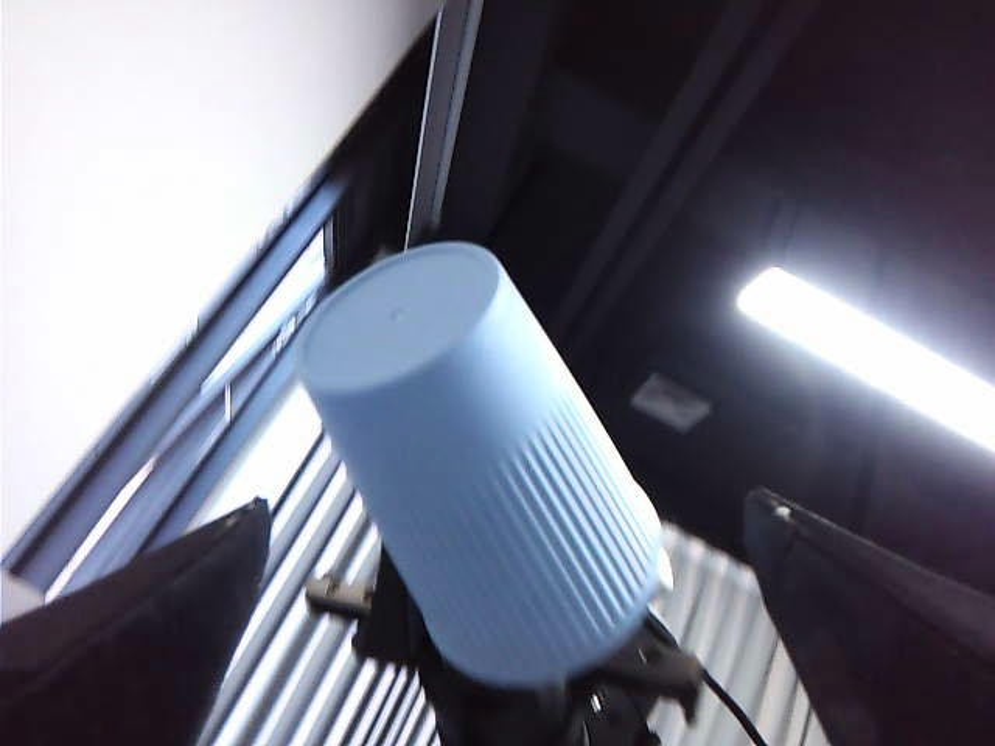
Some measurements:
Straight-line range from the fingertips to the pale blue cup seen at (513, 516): 6 centimeters.
